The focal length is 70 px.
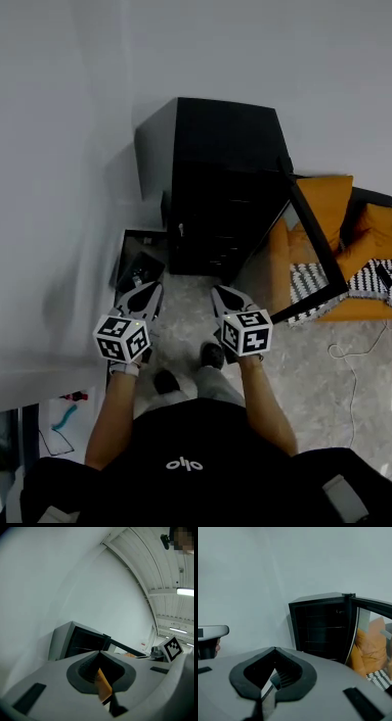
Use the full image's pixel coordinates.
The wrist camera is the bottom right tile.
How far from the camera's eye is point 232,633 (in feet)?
1.252

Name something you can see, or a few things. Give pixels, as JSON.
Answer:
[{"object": "open fridge", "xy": [322, 630]}]

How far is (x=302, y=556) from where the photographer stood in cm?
53.5

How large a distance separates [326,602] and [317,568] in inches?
17.21

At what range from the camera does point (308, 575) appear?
0.623 m

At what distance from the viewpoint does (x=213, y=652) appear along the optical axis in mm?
99

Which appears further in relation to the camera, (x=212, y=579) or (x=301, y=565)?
(x=301, y=565)

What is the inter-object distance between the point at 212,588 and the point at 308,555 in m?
0.846

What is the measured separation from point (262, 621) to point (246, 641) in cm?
25.1

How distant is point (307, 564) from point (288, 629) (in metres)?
0.752

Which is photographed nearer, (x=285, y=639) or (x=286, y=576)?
(x=286, y=576)

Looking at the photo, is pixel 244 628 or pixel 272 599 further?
pixel 272 599

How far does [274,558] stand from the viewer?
0.579 meters

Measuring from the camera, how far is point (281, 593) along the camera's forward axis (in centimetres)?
73.2

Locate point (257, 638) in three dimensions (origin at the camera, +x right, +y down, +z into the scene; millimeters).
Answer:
(-347, 145, 616)

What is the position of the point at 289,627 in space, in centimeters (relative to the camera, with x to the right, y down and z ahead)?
(-6.9, 4.8, 90.3)

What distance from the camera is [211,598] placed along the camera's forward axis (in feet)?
0.733

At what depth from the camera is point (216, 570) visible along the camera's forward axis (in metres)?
0.207
